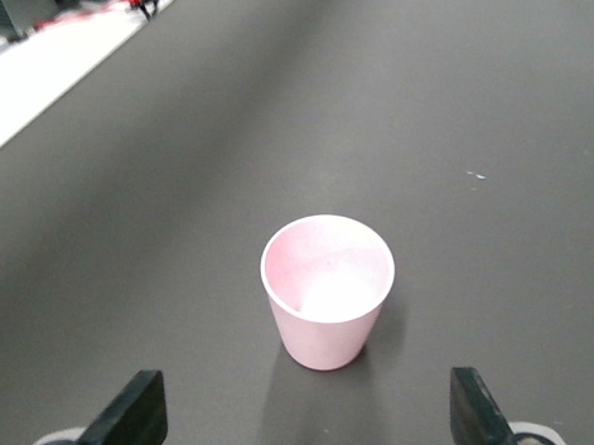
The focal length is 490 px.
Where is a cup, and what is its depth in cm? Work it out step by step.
Location: (327, 290)
Endpoints: (310, 216), (355, 357)
Size in pixels = √((355 - 310)² + (357 - 216)²) = 148 px
Real size ≈ 9.3 cm
Distance from the camera = focal length × real size / size in pixels = 490 × 9.3 / 148 = 30.8 cm
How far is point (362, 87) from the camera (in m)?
0.55
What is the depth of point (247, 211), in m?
0.41
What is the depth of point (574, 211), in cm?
43.6
